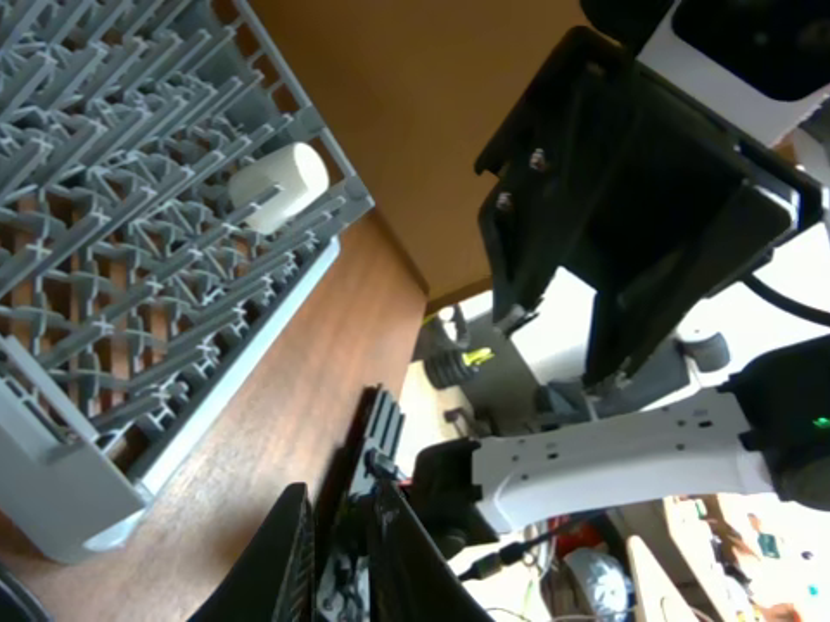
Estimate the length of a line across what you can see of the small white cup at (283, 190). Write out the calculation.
Physical size ≈ 6.6 cm
Edge pixels: (261, 157), (298, 212)
Apparent size = √((298 - 261)² + (212 - 157)²) = 66 px
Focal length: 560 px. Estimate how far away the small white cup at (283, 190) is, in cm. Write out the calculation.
Distance from the camera = focal length × physical size / apparent size = 560 × 6.6 / 66 = 56.0 cm
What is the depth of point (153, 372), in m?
0.420
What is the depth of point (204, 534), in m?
0.434
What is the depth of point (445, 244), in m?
0.971
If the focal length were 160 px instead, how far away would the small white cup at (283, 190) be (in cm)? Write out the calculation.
Distance from the camera = focal length × physical size / apparent size = 160 × 6.6 / 66 = 16.0 cm
